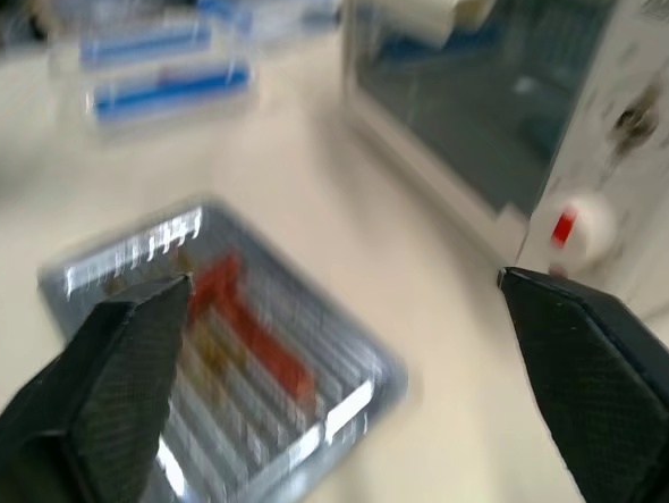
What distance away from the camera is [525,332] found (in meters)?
0.092

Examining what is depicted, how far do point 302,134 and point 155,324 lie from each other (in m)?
0.439

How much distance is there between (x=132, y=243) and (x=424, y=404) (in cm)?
25.0

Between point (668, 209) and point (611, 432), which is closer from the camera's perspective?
point (611, 432)

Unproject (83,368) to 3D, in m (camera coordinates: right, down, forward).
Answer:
(-0.035, 0.016, 0.061)

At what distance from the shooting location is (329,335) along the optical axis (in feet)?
0.938

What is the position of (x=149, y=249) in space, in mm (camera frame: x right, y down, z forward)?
(-142, -2, 340)

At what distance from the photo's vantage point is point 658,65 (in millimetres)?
179

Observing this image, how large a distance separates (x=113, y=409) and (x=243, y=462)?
189mm

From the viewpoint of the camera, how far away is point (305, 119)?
1.697 ft

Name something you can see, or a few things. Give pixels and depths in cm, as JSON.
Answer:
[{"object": "tray", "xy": [344, 408], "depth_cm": 25.0}, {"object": "sausage", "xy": [253, 340], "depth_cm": 27.9}]

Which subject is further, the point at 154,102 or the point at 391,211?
the point at 154,102

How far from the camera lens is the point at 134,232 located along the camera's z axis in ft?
1.188

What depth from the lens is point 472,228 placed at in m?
0.325

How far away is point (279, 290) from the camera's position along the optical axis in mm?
311

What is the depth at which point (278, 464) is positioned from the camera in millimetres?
230

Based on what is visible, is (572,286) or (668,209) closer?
(572,286)
